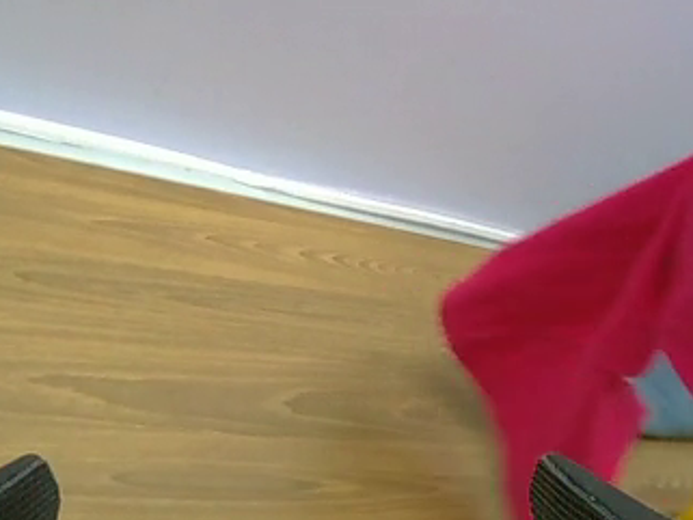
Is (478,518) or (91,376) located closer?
(91,376)

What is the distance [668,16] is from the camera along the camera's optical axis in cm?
82.9

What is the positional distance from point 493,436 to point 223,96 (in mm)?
381

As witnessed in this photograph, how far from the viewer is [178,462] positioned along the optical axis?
559 millimetres

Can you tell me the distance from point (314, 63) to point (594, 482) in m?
0.671

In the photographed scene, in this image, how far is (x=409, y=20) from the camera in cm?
75.6

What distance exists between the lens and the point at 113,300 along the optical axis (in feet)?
2.077

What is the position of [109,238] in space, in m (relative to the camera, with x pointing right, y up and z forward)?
(-0.190, 0.016, 0.677)

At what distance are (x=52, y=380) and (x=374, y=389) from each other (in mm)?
267

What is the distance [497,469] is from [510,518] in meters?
0.048

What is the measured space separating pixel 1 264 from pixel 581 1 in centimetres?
54.5

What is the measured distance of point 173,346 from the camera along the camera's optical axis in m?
0.630

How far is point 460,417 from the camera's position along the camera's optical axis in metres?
0.731

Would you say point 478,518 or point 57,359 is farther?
point 478,518

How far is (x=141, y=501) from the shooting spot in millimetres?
524

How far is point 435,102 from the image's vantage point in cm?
83.3

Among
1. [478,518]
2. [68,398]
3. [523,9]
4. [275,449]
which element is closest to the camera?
[68,398]

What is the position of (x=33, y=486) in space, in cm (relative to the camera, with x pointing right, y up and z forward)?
(-5.2, -3.7, 13.5)

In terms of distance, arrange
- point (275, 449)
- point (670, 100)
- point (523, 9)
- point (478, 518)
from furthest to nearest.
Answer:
1. point (670, 100)
2. point (523, 9)
3. point (478, 518)
4. point (275, 449)

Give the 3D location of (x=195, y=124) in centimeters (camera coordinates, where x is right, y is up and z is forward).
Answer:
(-13.5, 11.9, 77.4)

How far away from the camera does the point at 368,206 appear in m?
0.889

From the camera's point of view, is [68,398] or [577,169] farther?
[577,169]

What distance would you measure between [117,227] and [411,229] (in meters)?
0.330
